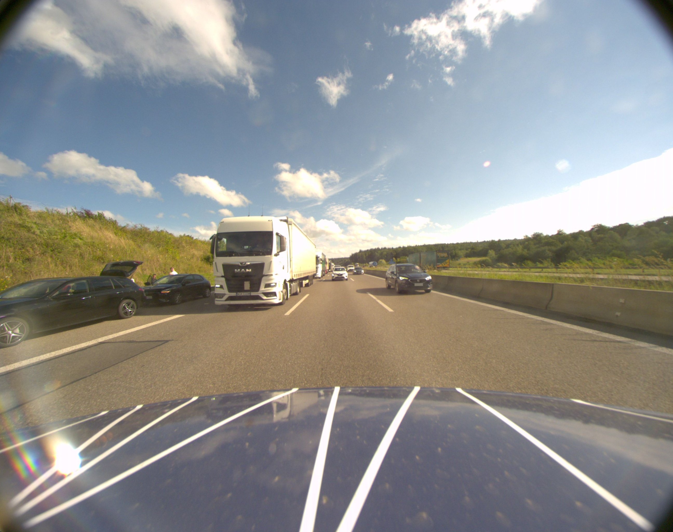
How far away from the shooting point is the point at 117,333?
667 centimetres

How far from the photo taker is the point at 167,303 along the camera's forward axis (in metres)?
10.5

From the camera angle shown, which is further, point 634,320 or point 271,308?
point 271,308

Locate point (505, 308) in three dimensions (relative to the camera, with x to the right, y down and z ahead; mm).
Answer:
(5947, 1408, 8397)

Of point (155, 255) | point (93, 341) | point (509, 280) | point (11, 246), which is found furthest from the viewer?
point (155, 255)

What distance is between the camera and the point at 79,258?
51.9ft

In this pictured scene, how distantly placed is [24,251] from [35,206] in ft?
23.0

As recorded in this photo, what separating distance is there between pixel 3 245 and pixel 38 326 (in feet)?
43.4

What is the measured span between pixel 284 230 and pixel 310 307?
12.4 feet

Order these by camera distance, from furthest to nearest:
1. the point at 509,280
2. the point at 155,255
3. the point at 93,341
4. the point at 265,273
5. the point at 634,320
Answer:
the point at 155,255 > the point at 509,280 > the point at 265,273 > the point at 93,341 > the point at 634,320

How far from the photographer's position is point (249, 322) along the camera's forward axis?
757 centimetres

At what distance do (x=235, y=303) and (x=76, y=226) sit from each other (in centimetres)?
2223

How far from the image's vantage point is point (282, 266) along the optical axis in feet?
32.0

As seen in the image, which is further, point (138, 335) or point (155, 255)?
point (155, 255)

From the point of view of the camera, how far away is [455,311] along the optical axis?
8135 mm

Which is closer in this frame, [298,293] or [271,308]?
[271,308]

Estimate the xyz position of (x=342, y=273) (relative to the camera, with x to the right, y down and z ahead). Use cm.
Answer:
(54, 61, 2662)

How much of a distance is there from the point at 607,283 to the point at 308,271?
15068 mm

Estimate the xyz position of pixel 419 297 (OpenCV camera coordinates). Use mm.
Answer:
(4081, 1439, 11732)

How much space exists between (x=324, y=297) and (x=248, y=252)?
550 cm

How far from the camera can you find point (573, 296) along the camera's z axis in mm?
6707

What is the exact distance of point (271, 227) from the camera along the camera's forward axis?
909cm

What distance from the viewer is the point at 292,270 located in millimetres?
11575
